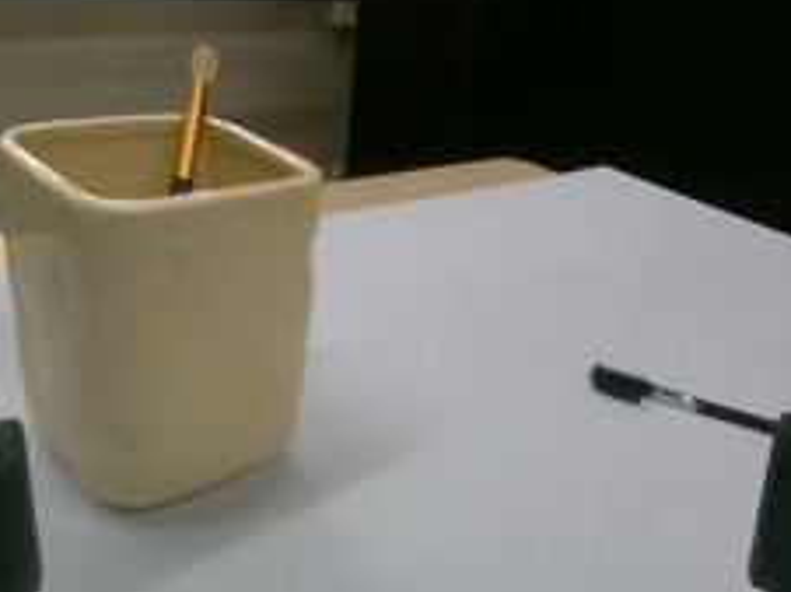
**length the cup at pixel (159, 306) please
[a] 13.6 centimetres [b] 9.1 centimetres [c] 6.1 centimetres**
[a]

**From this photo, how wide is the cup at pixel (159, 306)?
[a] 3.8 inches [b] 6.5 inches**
[a]

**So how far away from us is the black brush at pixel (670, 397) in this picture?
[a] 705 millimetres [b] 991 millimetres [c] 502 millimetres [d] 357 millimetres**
[d]

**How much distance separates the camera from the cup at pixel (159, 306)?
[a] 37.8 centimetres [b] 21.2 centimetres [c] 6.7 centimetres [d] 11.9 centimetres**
[b]

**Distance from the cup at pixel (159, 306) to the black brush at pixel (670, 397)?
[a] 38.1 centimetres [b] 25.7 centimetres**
[b]

